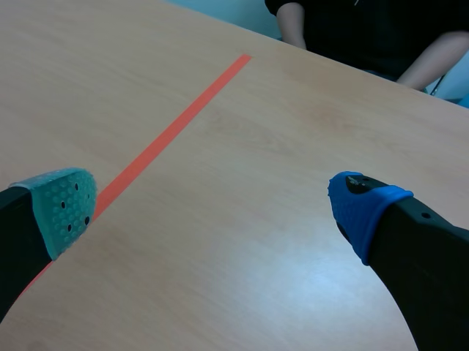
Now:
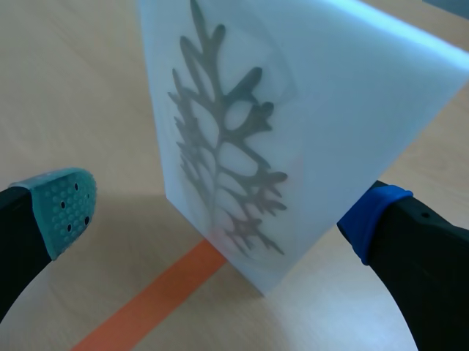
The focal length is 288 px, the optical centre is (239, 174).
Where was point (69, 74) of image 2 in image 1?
out of view
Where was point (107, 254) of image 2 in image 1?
hidden
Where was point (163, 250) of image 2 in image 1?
hidden
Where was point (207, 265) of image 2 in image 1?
[107, 199]
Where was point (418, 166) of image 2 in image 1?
[225, 128]
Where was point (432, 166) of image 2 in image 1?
[233, 127]
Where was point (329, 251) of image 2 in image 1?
[173, 179]
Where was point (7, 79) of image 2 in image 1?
out of view
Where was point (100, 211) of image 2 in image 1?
hidden
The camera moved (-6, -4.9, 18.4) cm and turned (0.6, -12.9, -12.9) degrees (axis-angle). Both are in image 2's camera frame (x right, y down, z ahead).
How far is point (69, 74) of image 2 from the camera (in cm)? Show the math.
Match in image 1: out of view, so can't triangulate
Depth by eye ≈ 27.2 cm
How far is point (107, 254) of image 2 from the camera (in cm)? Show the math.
Match in image 1: hidden, so can't triangulate
Depth by eye ≈ 17.5 cm
